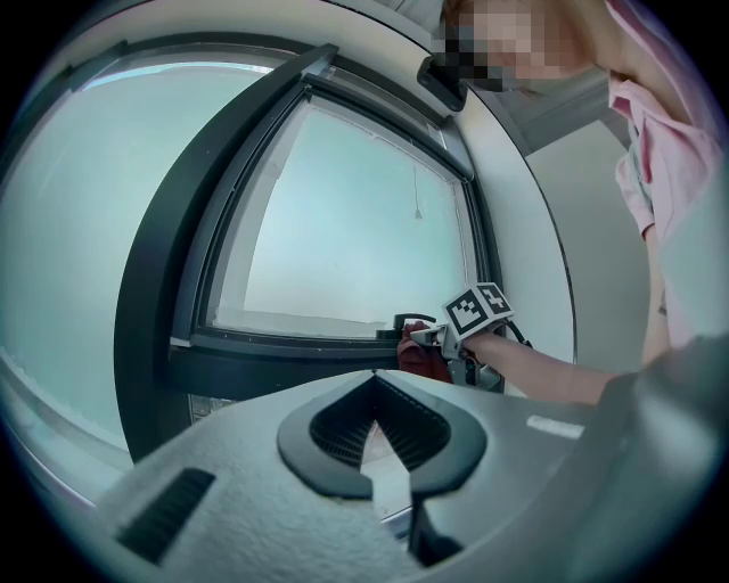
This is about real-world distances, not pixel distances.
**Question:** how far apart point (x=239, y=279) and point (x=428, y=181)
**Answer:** 763 mm

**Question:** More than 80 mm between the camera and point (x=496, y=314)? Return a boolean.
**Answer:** True

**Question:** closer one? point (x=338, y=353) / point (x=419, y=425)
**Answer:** Point (x=419, y=425)

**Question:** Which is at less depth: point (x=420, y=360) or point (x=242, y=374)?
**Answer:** Point (x=242, y=374)

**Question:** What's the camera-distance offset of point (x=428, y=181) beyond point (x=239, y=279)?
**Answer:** 362 mm

